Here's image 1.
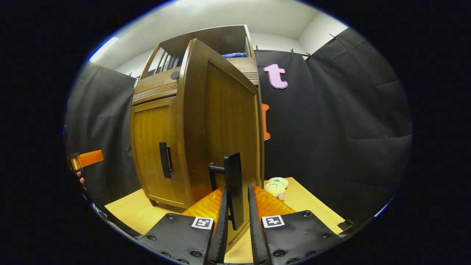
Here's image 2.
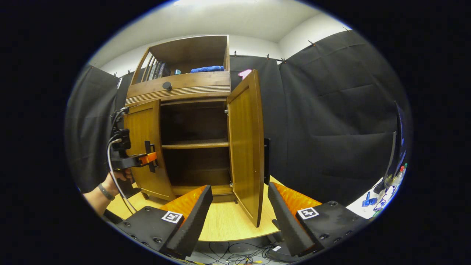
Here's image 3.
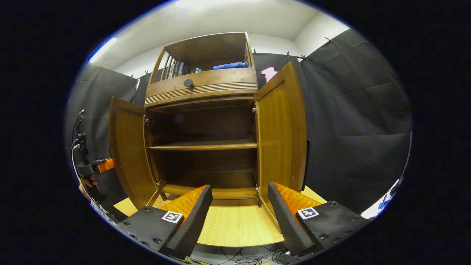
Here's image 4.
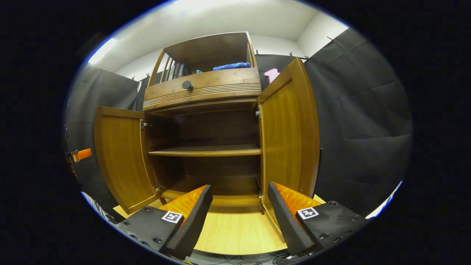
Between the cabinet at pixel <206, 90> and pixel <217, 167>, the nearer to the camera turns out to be the cabinet at pixel <206, 90>.
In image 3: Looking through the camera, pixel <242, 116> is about 84 centimetres away.
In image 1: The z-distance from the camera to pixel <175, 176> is 27 centimetres.
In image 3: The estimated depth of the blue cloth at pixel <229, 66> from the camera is 48 centimetres.
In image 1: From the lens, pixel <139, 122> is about 28 centimetres away.
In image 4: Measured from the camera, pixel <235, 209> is 53 centimetres away.
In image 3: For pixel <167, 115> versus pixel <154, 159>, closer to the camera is pixel <154, 159>.
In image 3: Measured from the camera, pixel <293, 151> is 21 centimetres away.
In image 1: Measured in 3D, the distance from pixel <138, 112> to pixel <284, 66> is 117 centimetres.
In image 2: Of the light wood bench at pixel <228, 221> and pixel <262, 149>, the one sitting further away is the light wood bench at pixel <228, 221>.
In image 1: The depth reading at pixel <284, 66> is 86 centimetres.
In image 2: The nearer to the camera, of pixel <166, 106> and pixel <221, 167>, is pixel <166, 106>.
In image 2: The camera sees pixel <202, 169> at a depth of 88 centimetres.
